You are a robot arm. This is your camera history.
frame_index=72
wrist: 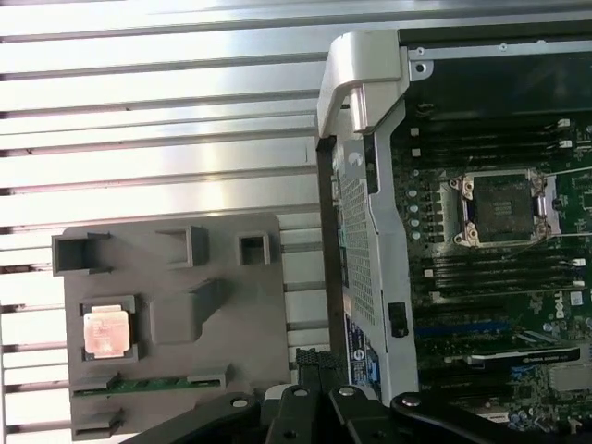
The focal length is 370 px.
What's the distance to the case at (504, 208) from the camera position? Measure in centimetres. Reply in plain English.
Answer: Roughly 36 centimetres from the viewpoint.
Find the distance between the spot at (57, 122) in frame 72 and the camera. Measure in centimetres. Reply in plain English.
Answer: Maybe 37 centimetres.
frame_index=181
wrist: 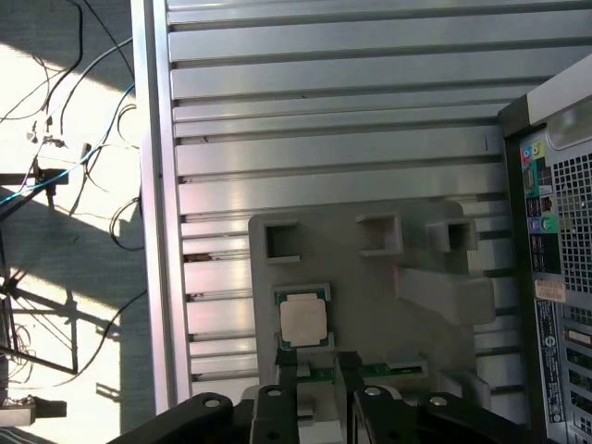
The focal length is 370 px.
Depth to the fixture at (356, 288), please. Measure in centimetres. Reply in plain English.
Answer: Somewhere near 36 centimetres.
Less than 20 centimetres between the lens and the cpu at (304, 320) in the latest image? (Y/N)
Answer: N
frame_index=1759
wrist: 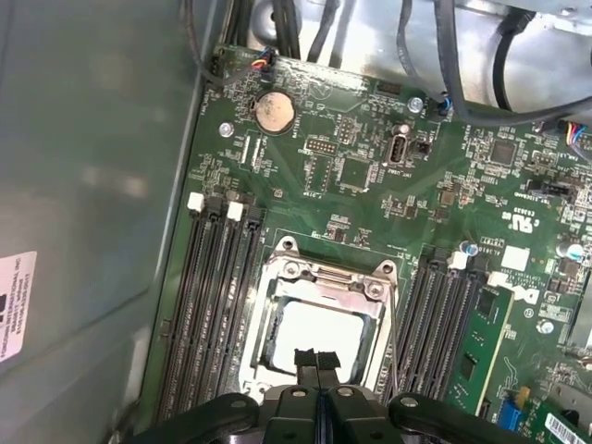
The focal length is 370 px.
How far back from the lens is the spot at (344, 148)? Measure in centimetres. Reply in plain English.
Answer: Somewhere near 20 centimetres.
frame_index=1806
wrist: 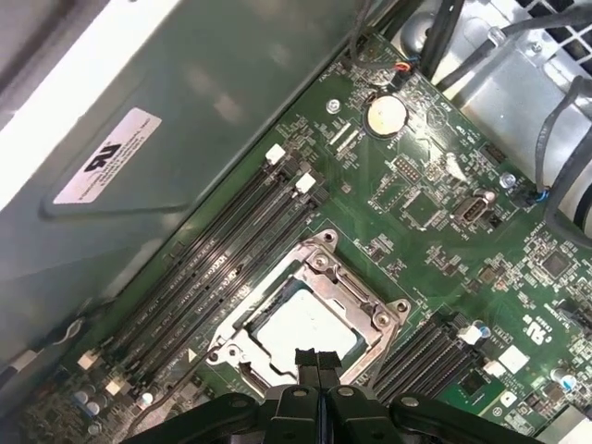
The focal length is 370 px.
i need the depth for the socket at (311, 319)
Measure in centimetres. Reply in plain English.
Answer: Estimated at 20 centimetres.
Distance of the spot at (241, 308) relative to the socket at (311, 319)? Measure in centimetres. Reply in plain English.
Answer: Just about 4 centimetres.
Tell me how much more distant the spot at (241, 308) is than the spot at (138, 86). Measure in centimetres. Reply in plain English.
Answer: That's about 13 centimetres.
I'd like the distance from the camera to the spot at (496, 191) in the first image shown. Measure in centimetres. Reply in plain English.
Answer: Roughly 36 centimetres.
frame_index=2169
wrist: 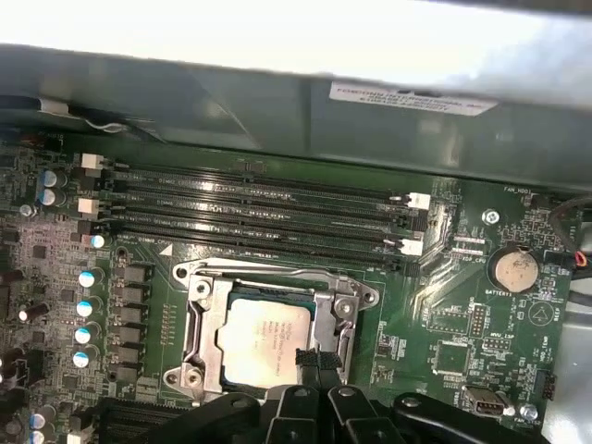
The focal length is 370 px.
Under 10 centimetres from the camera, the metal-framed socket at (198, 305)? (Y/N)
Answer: N
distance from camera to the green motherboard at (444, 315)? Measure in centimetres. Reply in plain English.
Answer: That's 18 centimetres.
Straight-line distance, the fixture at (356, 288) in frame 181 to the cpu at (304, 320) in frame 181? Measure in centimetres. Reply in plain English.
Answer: Roughly 6 centimetres in a straight line.
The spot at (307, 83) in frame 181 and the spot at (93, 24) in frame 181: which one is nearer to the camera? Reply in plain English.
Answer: The spot at (307, 83) in frame 181 is closer.
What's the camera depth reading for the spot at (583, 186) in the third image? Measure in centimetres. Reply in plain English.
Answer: Somewhere near 20 centimetres.
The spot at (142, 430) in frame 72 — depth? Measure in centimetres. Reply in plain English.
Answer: It's 36 centimetres away.
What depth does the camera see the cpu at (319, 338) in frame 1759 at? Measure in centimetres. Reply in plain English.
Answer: About 20 centimetres from the camera.
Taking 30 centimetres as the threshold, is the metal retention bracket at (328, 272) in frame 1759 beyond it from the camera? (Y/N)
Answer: N
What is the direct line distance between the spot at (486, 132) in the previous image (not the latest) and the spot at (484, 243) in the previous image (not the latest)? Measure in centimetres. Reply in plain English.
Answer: approx 6 centimetres
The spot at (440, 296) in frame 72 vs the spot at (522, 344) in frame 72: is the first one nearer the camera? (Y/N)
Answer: N
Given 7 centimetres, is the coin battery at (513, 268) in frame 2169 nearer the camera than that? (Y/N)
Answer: N
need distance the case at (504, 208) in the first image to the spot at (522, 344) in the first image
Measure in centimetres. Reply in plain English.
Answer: I get 13 centimetres.
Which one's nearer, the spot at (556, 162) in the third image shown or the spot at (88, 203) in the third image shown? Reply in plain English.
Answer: Going with the spot at (88, 203) in the third image shown.
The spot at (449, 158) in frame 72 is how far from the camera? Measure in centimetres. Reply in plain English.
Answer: About 36 centimetres from the camera.
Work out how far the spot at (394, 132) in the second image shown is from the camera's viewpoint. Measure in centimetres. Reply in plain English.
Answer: Somewhere near 38 centimetres.
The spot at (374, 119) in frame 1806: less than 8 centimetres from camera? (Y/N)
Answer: N
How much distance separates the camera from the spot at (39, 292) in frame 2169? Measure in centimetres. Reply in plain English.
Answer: It's about 19 centimetres away.
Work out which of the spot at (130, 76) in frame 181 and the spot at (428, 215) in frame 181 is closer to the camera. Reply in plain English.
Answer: Should be the spot at (428, 215) in frame 181.
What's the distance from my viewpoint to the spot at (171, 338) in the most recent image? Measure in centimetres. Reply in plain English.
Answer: Looks like 19 centimetres.
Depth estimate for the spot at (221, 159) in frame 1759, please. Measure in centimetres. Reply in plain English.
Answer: Close to 20 centimetres.
